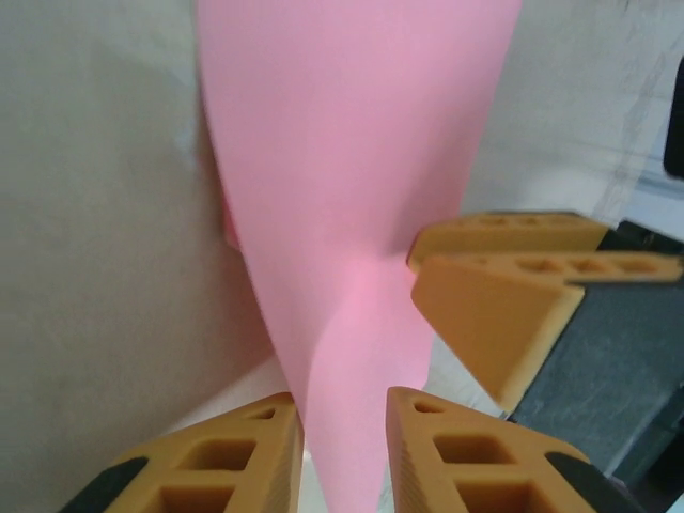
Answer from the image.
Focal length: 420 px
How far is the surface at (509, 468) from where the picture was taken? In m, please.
0.059m

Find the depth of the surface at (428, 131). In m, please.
0.120m

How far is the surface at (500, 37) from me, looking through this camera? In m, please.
0.130m

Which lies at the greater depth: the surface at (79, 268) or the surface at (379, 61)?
the surface at (379, 61)

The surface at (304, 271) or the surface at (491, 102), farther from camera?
the surface at (491, 102)

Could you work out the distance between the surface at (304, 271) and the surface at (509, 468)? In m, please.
0.059m

